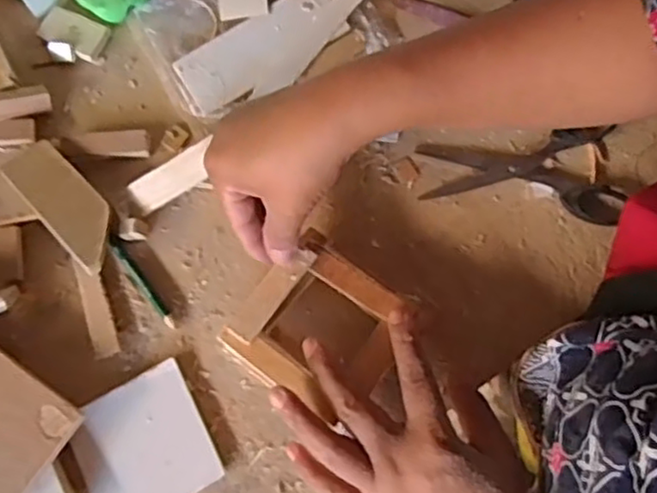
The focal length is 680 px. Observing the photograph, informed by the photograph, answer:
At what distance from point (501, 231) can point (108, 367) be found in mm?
282

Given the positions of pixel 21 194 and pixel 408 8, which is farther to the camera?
pixel 408 8

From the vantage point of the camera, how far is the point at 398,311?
0.424 meters

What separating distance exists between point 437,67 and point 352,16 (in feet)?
0.643

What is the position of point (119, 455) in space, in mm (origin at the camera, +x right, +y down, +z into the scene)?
(-131, 130, 437)

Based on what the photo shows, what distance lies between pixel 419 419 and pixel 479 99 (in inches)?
7.07

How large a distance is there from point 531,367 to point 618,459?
0.088 meters

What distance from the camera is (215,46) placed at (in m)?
0.503

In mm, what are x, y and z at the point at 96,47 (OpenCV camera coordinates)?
(-176, -152, 511)

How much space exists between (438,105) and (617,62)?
0.300 feet

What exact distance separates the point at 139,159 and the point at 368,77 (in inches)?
8.29

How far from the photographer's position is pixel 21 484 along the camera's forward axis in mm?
416

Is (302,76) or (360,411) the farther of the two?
(302,76)

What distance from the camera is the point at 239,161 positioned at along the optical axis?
0.373m

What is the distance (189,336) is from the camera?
18.08 inches

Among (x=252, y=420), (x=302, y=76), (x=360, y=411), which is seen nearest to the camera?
(x=360, y=411)

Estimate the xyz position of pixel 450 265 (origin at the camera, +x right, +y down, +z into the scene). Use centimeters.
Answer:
(8.4, 1.3, 47.1)

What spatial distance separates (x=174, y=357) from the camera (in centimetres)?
45.1

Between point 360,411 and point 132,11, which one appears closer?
point 360,411

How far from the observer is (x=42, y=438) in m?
0.422

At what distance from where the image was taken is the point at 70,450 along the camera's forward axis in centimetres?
43.5

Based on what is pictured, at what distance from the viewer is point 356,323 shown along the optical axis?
0.464m

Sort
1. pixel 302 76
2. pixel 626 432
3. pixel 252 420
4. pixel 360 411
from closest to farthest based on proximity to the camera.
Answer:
pixel 626 432
pixel 360 411
pixel 252 420
pixel 302 76
